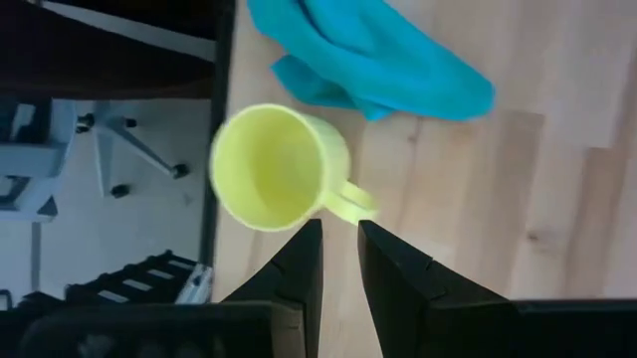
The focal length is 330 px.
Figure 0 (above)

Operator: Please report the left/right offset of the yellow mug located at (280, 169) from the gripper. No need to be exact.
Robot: 4 cm left
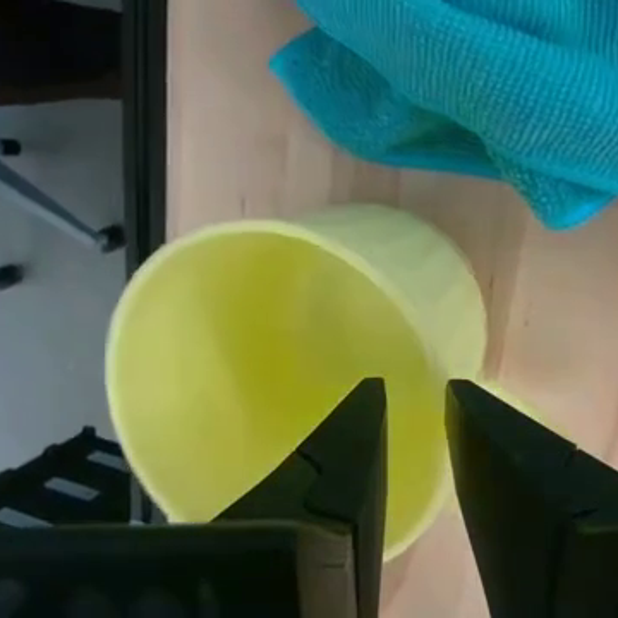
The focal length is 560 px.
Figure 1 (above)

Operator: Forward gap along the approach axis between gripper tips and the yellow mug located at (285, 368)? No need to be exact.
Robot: 8 cm
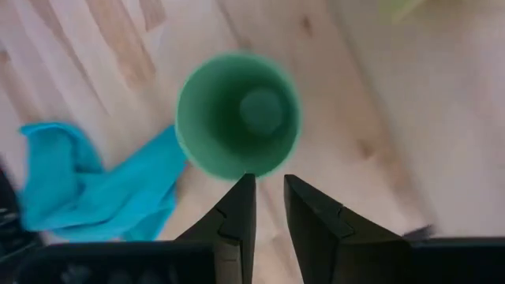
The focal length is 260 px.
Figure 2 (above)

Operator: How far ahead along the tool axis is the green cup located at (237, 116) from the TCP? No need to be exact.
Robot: 19 cm
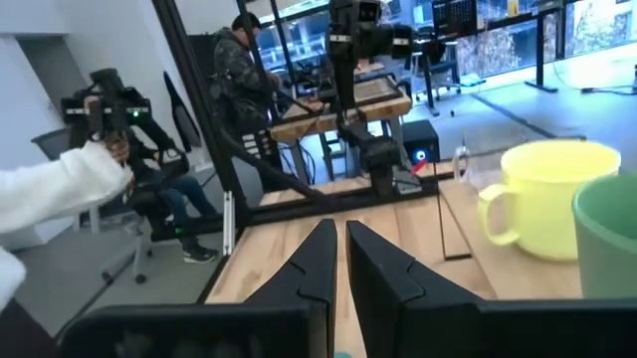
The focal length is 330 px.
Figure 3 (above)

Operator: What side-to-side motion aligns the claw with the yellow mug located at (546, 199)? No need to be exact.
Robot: 18 cm right
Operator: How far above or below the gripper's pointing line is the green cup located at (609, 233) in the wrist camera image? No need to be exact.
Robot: 2 cm down
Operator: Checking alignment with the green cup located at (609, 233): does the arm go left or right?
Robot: Right
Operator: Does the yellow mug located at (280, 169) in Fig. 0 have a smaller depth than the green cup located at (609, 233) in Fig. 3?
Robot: No
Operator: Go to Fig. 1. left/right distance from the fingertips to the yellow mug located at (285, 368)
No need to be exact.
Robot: 4 cm left
